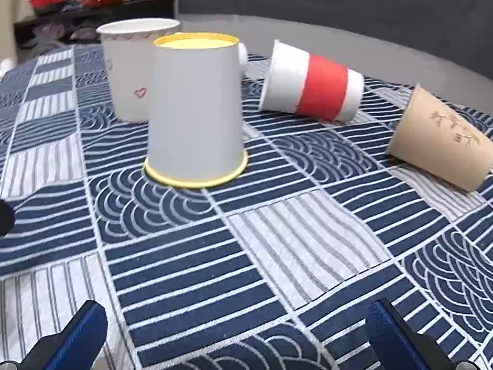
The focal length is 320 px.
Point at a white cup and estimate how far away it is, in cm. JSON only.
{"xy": [196, 143], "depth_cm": 19.6}
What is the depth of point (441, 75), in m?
0.79
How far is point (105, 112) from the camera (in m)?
0.29
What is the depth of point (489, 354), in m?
0.12
